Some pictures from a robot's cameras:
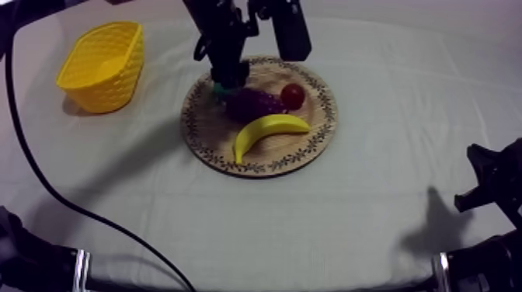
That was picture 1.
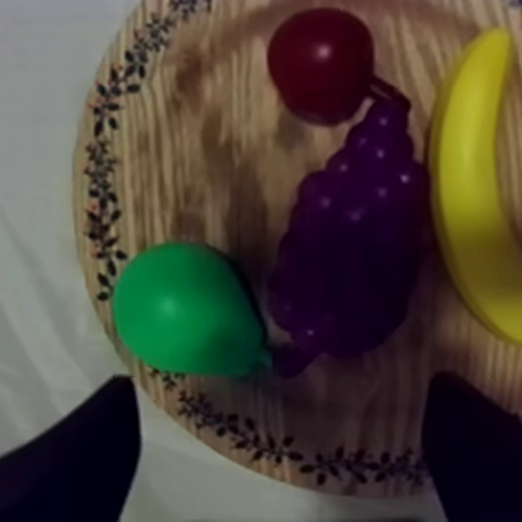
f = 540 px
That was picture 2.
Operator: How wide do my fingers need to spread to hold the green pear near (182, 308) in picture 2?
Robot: I'd put it at 3.0 in.
